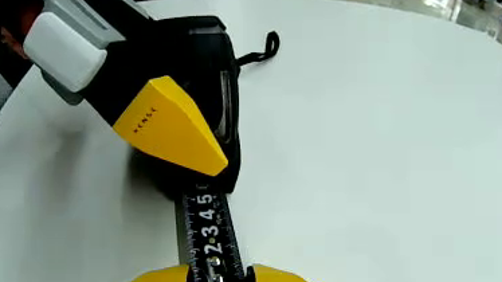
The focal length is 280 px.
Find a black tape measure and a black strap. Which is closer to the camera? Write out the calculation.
Black tape measure: at (204, 207), depth ≈ 13.9 cm
Black strap: at (273, 39), depth ≈ 31.1 cm
Comparison: 13.9 < 31.1
Closer to the camera: black tape measure
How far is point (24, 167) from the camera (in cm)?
17.1
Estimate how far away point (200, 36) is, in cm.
12.8
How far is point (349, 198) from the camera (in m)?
0.159
